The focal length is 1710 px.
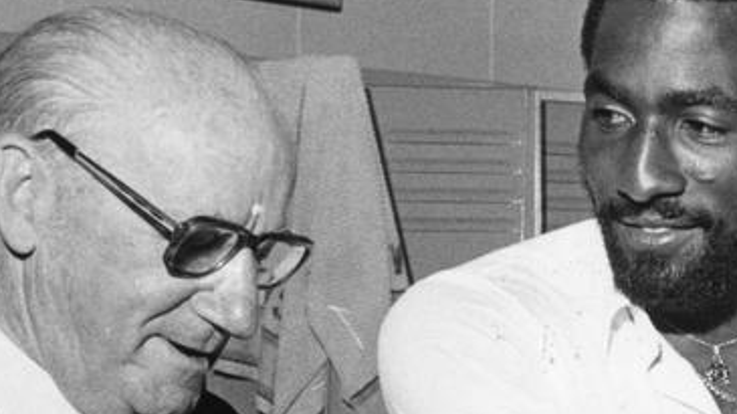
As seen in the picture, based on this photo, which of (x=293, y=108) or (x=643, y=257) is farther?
(x=293, y=108)

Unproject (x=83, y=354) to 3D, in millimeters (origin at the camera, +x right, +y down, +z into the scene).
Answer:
(-214, 111, 1300)

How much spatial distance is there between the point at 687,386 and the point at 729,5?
1.28ft

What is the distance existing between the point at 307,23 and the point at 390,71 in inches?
10.9

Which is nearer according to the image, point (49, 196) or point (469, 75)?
point (49, 196)

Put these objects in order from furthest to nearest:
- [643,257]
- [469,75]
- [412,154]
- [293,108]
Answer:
[469,75]
[412,154]
[293,108]
[643,257]

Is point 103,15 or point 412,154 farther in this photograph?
point 412,154

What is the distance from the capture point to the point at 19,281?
131 centimetres

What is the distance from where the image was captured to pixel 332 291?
2.74 metres

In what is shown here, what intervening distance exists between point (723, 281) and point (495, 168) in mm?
1544

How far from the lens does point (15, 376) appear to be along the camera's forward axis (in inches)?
52.3

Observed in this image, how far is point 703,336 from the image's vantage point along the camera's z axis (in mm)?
1833

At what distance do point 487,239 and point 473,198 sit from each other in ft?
0.28

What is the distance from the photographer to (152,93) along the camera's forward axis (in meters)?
1.25

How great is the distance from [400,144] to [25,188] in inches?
78.2

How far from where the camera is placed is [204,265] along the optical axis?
1.27m

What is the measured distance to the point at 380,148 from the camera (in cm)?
320

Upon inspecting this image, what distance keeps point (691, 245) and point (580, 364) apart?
165 mm

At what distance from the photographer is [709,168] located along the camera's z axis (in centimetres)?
166

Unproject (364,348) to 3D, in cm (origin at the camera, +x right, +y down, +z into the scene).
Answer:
(-1, 22, 272)

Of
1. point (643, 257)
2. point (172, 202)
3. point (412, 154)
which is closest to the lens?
point (172, 202)

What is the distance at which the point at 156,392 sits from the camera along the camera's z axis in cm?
132

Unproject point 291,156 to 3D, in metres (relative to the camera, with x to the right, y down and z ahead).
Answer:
(-0.06, -0.04, 1.34)
